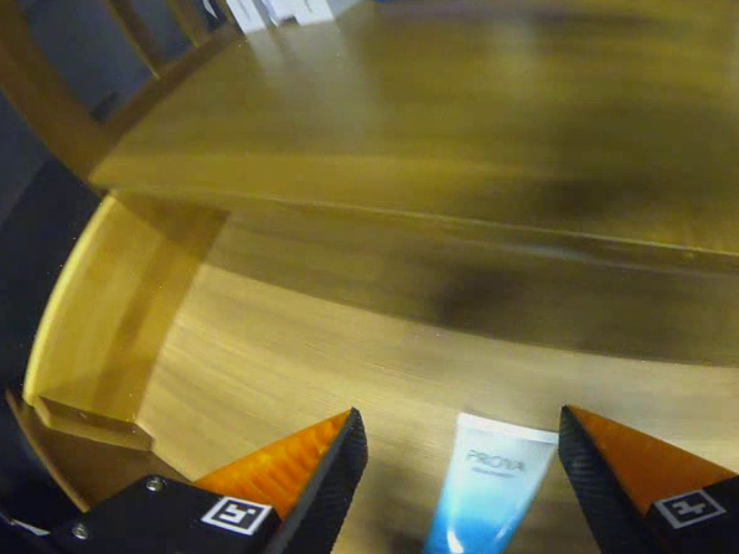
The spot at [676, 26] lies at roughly 0.108 m from the camera.
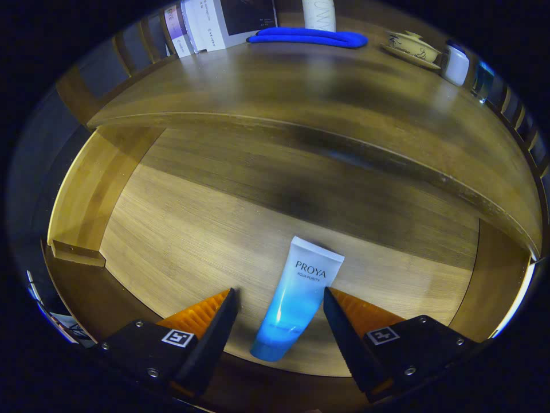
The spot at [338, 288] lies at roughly 0.131 m from the camera.
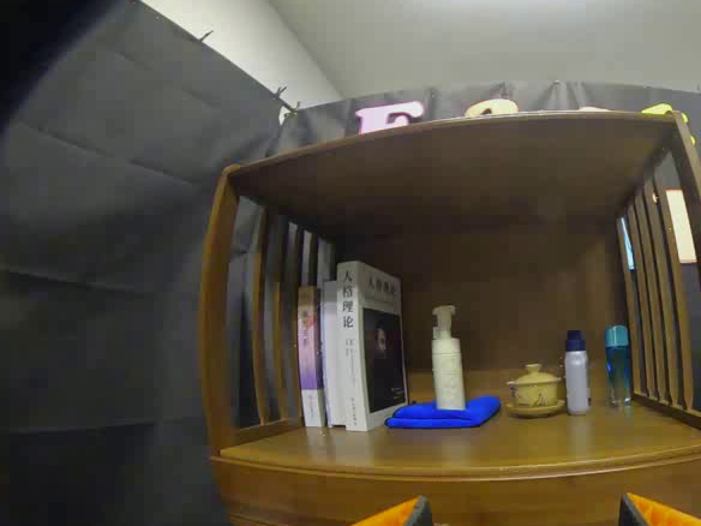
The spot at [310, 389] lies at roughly 0.527 m from the camera.
